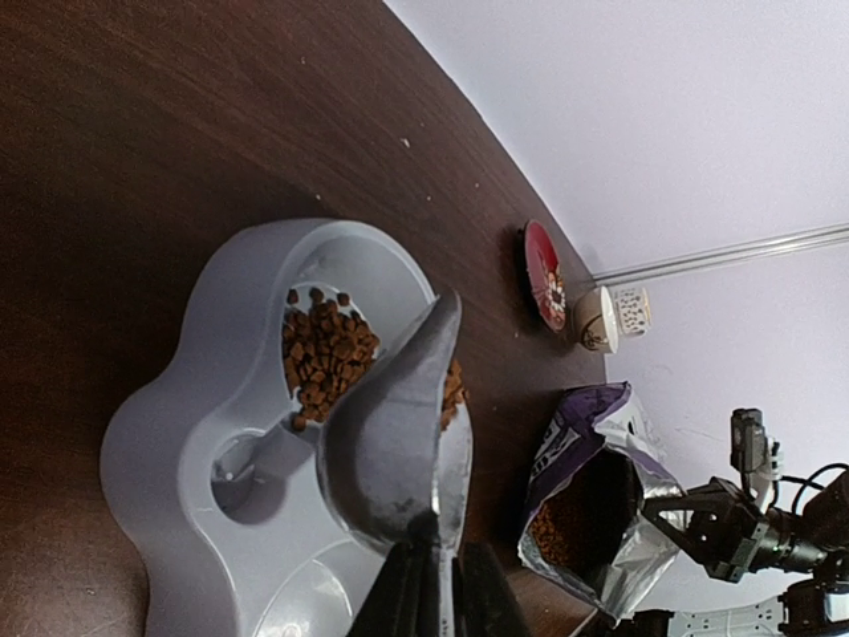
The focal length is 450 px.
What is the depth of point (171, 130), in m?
0.18
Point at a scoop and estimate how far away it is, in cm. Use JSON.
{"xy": [378, 443], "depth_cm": 9.6}
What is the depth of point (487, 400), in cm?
42.7
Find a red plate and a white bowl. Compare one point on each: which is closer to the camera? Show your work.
Red plate: at (540, 255), depth ≈ 62.9 cm
White bowl: at (593, 315), depth ≈ 69.4 cm
Comparison: 62.9 < 69.4
Closer to the camera: red plate
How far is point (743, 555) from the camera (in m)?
0.28
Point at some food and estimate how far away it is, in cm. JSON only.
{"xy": [332, 344], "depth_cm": 23.1}
